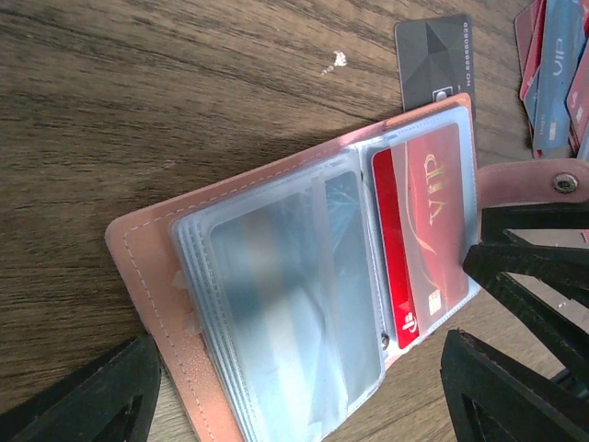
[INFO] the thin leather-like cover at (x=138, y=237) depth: 3.4 inches
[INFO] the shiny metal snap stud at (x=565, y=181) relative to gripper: right by 4.6 inches, up by 0.9 inches, forward by 3.0 inches
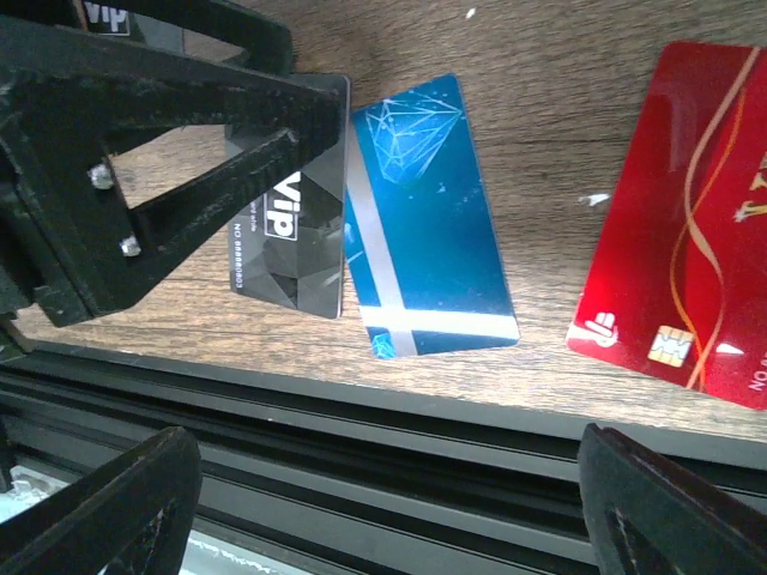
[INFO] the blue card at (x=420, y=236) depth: 6.1 inches
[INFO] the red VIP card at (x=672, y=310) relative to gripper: right by 3.1 inches, up by 0.5 inches, forward by 1.7 inches
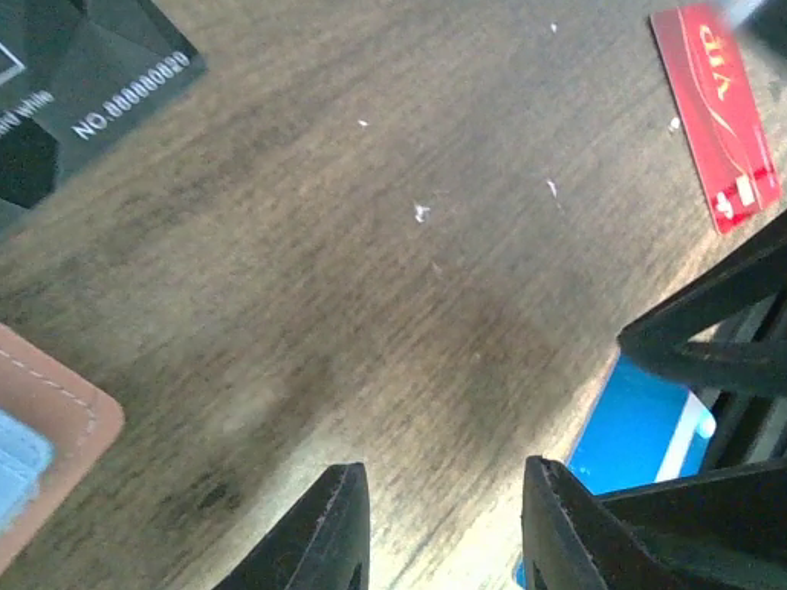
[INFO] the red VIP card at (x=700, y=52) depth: 9.1 inches
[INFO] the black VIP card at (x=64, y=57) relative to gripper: left by 2.8 inches, up by 2.5 inches, forward by 1.8 inches
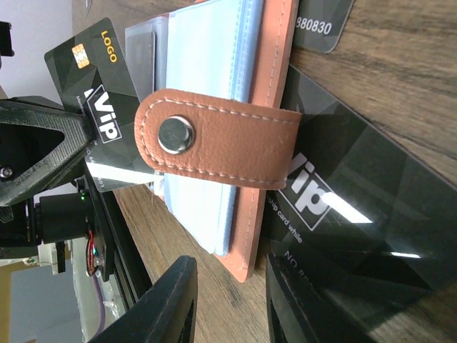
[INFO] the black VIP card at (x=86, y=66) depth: 5.8 inches
